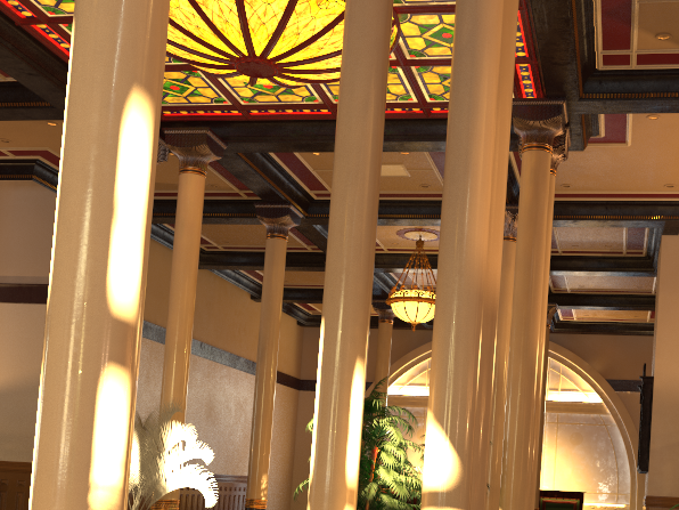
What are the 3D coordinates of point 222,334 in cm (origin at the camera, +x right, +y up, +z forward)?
(-281, -196, 2459)

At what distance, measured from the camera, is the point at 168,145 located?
46.5ft

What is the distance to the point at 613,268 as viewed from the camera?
20.1m

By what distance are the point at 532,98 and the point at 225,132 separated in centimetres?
461

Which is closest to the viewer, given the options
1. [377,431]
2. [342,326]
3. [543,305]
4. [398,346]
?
[342,326]

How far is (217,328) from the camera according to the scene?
2426 centimetres

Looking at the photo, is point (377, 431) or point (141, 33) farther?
point (377, 431)

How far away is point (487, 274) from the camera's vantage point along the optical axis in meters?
7.77

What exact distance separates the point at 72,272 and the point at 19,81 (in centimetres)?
991

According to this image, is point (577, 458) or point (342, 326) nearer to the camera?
point (342, 326)

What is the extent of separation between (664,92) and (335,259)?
612cm

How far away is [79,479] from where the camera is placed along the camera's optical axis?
3.65 m

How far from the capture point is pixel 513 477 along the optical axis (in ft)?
36.5

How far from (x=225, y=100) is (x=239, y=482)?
14.0 m

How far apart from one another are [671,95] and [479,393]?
571 cm

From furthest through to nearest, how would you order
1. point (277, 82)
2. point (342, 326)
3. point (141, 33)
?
point (277, 82) → point (342, 326) → point (141, 33)

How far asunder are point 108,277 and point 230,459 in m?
21.8

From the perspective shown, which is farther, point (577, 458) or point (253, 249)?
point (577, 458)

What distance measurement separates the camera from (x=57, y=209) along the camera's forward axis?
3.96 meters

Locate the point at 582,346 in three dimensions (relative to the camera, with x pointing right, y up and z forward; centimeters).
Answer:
(701, -256, 2807)

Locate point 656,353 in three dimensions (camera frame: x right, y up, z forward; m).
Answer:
(5.50, -1.64, 16.73)

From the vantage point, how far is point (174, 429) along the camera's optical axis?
42.4 feet

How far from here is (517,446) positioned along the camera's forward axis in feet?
36.7
